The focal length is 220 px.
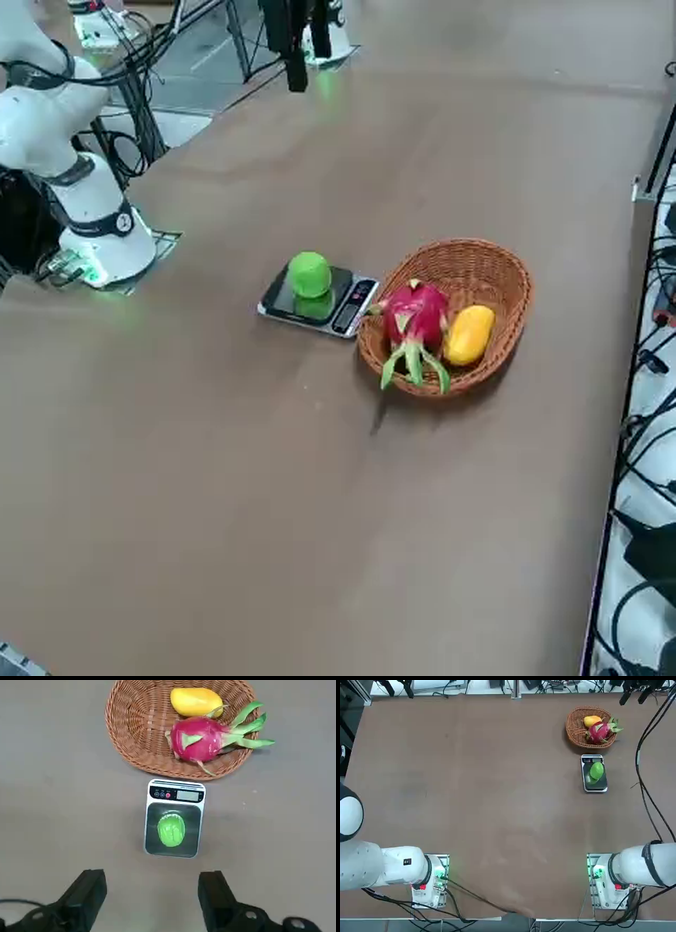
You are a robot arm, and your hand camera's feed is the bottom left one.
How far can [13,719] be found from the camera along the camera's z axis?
1.842 ft

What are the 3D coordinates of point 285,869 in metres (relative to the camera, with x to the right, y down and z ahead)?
(0.330, 0.180, 0.598)

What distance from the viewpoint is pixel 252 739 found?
1.542ft

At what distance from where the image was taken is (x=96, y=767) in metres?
0.57

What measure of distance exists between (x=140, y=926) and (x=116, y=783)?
0.43 m

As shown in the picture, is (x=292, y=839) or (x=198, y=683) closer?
(x=198, y=683)

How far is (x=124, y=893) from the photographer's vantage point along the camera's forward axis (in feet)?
2.06

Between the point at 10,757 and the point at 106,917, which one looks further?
the point at 106,917

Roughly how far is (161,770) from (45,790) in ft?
1.11

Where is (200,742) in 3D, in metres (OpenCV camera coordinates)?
(0.066, -0.127, 0.432)

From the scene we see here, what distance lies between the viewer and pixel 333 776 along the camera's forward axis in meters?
0.55

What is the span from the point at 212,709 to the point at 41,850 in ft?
1.94

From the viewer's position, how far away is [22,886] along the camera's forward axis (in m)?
0.64

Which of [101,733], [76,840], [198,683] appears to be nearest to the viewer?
[198,683]

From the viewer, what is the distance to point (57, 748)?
569mm

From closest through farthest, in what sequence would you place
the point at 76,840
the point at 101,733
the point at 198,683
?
1. the point at 198,683
2. the point at 101,733
3. the point at 76,840

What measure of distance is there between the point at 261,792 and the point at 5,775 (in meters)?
0.69

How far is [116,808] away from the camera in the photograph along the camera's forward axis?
23.12 inches

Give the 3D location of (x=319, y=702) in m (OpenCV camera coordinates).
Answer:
(0.368, -0.253, 0.522)

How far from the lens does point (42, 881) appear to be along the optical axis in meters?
0.63

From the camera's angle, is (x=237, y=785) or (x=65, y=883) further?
(x=65, y=883)

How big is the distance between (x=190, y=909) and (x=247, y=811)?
1.071 feet

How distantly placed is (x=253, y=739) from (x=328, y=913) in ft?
1.82
